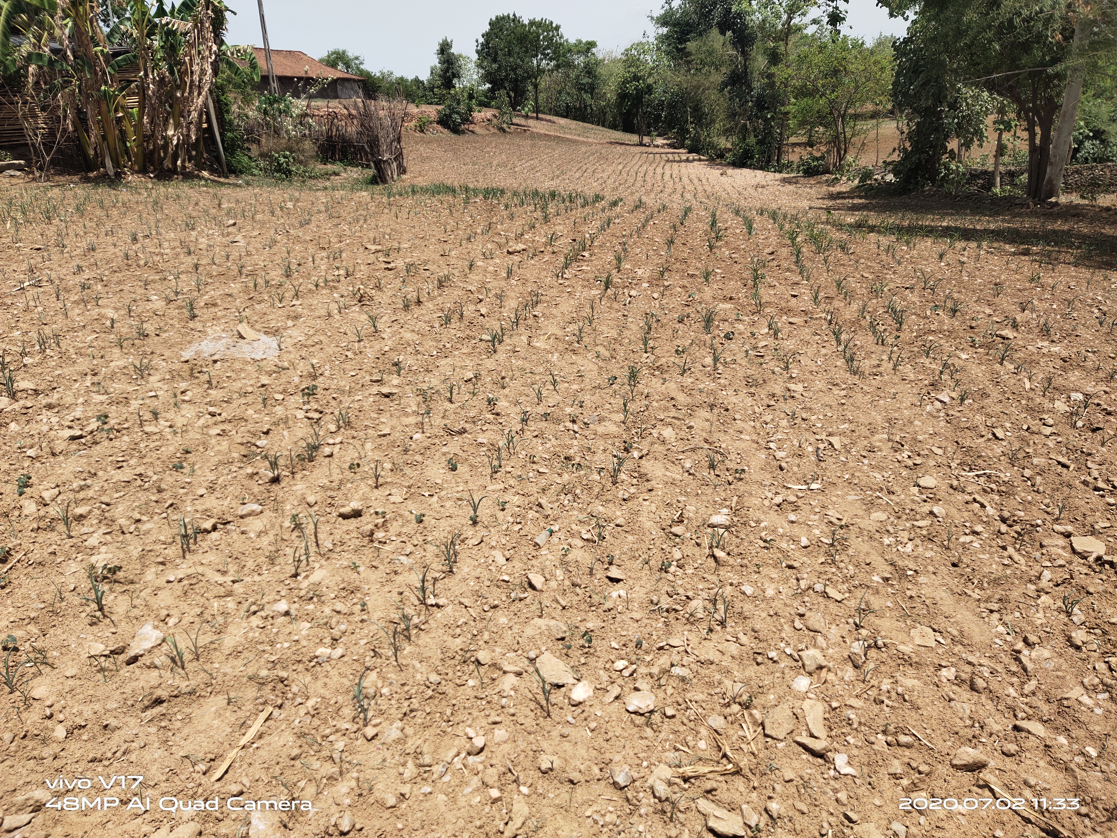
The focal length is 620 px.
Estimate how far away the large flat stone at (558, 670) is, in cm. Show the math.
Opposite edges: (542, 654), (573, 684)
Physical size ≈ 22.1 cm
Size in pixels = √((573 - 542)² + (684 - 654)²) = 43 px
Depth = focal length × physical size / size in pixels = 620 × 22.1 / 43 = 318.7 cm
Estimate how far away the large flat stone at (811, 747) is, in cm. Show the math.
Opposite edges: (793, 741), (829, 750)
Physical size ≈ 16.7 cm
Size in pixels = √((829 - 793)² + (750 - 741)²) = 37 px
Depth = focal length × physical size / size in pixels = 620 × 16.7 / 37 = 279.8 cm
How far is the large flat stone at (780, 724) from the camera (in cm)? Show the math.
Opposite edges: (780, 704), (780, 740)
Physical size ≈ 17.1 cm
Size in pixels = 740 - 704 = 36 px
Depth = focal length × physical size / size in pixels = 620 × 17.1 / 36 = 294.5 cm
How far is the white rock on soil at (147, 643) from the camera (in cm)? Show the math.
Opposite edges: (159, 630), (126, 663)
Physical size ≈ 23.6 cm
Size in pixels = √((159 - 126)² + (663 - 630)²) = 47 px
Depth = focal length × physical size / size in pixels = 620 × 23.6 / 47 = 311.3 cm
